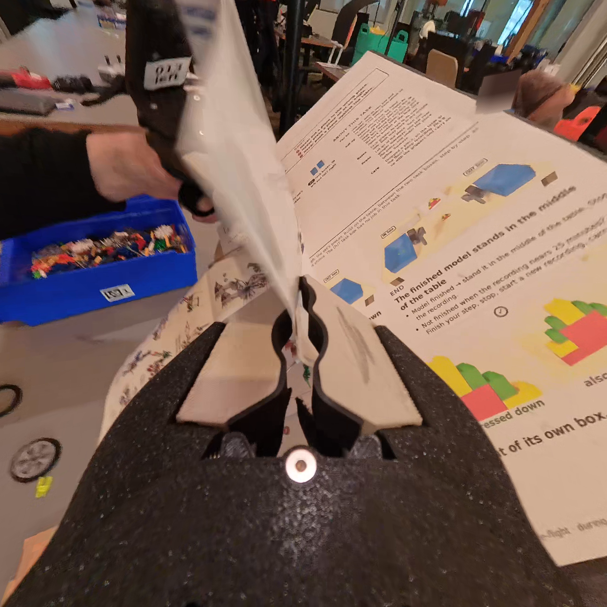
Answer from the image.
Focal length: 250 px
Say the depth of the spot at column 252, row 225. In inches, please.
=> 3.6 in
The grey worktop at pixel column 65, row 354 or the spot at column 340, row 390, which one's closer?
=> the spot at column 340, row 390
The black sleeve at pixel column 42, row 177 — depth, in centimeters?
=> 27.8 cm
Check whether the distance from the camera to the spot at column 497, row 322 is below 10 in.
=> yes
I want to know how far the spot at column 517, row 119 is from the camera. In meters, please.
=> 0.180 m
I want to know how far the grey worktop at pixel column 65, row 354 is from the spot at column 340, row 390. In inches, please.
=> 19.8 in
